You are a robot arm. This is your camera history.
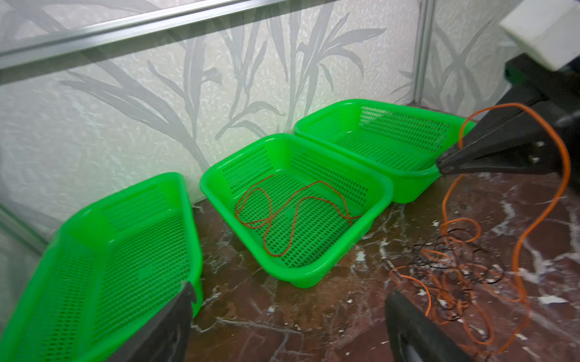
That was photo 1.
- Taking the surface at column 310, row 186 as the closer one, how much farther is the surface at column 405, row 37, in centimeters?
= 21.5
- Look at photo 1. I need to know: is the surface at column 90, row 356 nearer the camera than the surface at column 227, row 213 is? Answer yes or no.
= yes
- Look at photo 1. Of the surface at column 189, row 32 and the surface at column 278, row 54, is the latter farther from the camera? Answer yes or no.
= yes
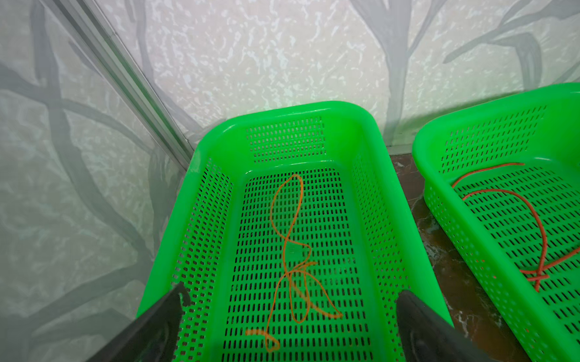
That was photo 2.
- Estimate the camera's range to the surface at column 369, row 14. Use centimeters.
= 27.2
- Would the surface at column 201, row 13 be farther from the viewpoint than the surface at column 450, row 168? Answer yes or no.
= no
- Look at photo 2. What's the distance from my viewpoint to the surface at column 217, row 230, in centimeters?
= 32.4
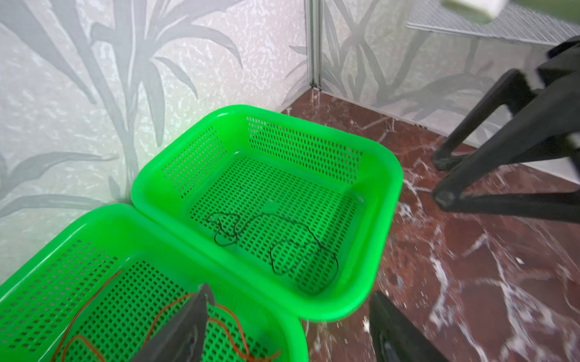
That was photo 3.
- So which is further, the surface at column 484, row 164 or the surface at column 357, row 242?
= surface at column 357, row 242
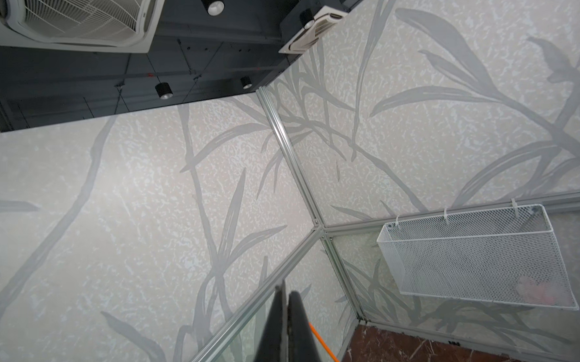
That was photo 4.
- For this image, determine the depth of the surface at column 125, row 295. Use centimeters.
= 44.9
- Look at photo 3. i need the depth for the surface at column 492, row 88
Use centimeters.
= 16.4
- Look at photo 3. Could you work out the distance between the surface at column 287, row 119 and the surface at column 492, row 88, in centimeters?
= 29.7
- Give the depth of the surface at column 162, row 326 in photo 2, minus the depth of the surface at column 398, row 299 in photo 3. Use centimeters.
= -22.7
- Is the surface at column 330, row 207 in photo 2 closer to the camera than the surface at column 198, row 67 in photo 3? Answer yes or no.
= yes
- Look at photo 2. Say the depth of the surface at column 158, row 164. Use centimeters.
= 38.4
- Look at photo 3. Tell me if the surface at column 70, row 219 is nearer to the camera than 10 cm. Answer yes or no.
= no
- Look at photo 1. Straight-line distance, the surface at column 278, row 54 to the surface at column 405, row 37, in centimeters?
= 46.7
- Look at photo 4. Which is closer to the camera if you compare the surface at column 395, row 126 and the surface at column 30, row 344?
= surface at column 30, row 344
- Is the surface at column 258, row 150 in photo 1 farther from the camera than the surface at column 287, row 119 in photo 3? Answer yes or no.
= yes
